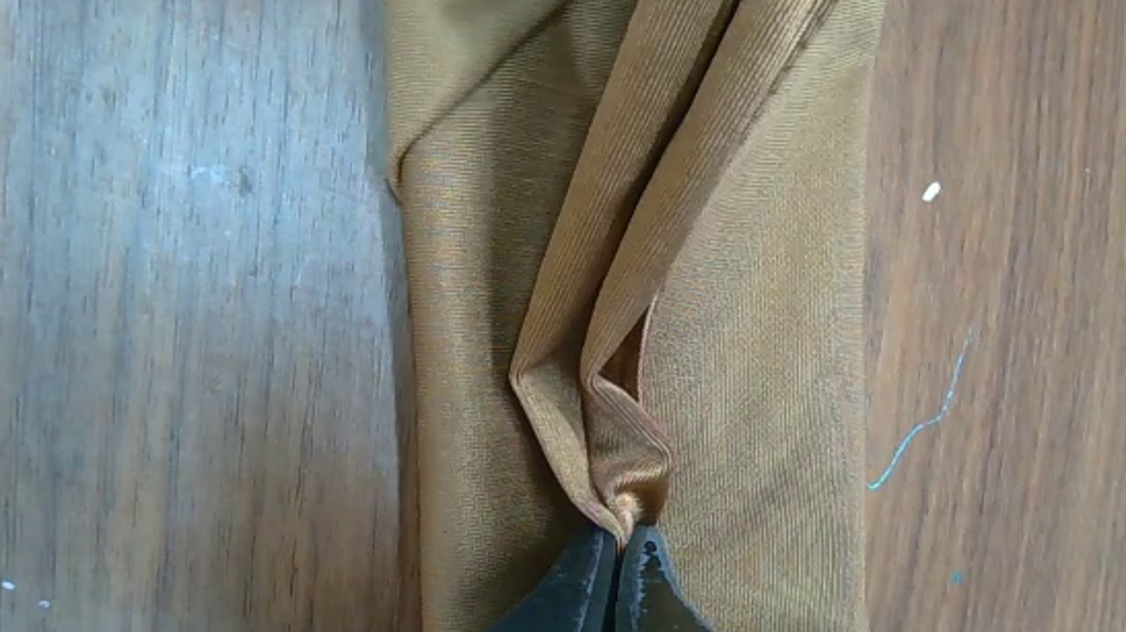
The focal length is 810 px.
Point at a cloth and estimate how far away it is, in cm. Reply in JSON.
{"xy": [626, 99], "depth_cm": 11.5}
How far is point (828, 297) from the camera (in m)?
0.156
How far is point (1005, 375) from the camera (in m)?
0.196
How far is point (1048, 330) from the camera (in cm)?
20.0
